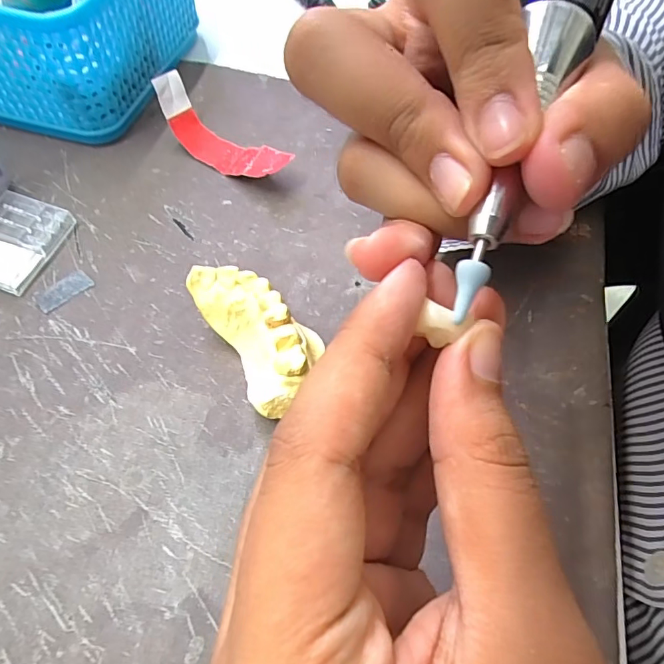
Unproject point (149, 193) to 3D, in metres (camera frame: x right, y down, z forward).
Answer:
(-0.091, -0.069, 0.241)

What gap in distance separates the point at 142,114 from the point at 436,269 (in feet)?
0.768

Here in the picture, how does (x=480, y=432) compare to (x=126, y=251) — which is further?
(x=126, y=251)

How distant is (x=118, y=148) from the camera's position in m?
0.256

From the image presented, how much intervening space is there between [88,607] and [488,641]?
5.32 inches

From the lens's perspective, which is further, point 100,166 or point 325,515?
point 100,166

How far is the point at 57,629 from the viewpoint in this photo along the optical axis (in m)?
0.150

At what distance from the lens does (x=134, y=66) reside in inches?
9.90

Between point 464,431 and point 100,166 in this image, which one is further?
point 100,166

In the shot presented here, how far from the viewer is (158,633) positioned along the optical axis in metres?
0.151

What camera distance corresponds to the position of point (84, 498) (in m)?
0.169

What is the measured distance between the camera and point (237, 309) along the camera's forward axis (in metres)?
0.195

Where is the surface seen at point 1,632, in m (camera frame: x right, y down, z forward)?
(-0.101, 0.092, 0.148)

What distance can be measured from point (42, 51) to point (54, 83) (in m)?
0.014

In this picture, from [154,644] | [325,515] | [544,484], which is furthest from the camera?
[544,484]

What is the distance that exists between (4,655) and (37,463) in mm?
58

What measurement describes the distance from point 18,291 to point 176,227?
0.072 m

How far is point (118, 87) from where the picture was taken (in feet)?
0.799

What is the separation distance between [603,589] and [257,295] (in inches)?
6.37

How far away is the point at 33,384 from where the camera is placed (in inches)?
7.41

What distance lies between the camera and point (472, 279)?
0.300 feet

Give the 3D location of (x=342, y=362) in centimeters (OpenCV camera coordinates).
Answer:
(0.2, 0.5, 8.2)

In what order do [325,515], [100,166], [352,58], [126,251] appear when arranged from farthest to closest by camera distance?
[100,166] > [126,251] > [352,58] > [325,515]
